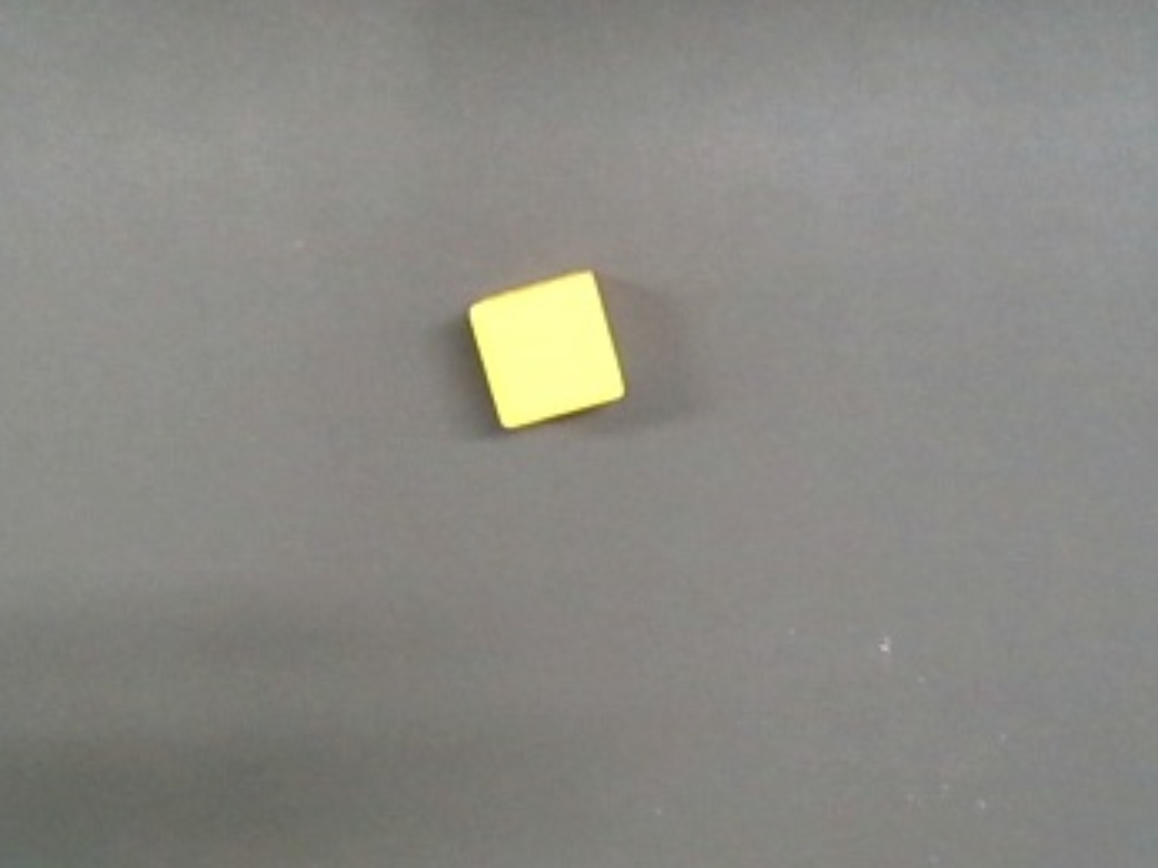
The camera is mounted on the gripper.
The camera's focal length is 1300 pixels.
will need to grip the block, how wide is it
Give it in millimetres. Roughly is fine.
Answer:
49 millimeters
